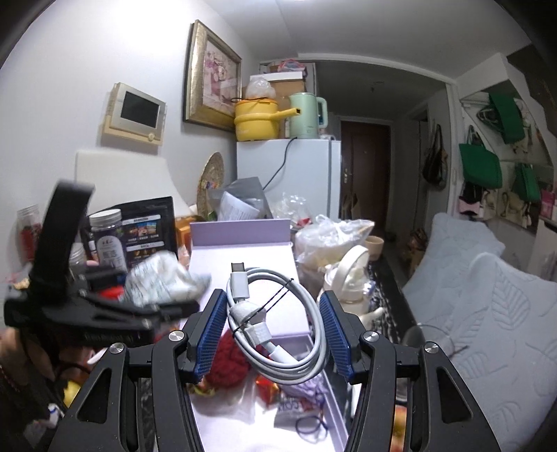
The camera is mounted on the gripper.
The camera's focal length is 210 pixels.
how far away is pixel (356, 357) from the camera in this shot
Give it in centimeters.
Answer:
~6.7 cm
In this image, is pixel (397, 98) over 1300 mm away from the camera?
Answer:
yes
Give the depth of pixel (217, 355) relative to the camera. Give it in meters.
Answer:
~0.247 m
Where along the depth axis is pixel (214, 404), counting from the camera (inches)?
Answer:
~9.4 in
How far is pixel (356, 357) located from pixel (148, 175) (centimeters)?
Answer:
~67.5 cm
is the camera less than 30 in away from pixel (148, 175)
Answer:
yes
